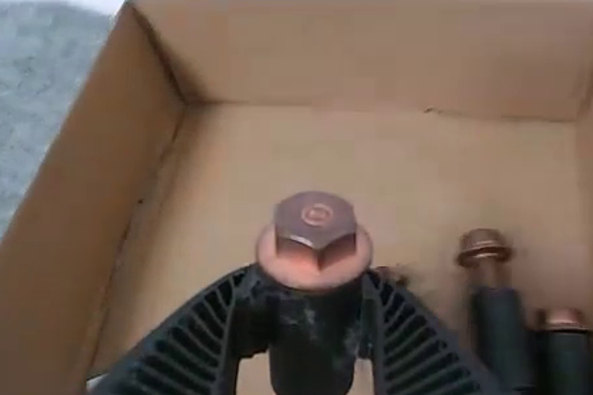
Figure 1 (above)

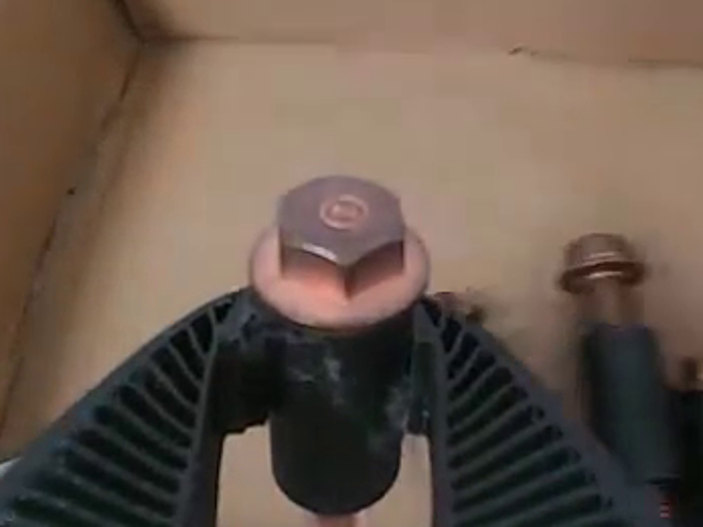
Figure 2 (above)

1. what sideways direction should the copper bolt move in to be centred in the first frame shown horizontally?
Left.
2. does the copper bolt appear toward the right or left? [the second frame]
Right.
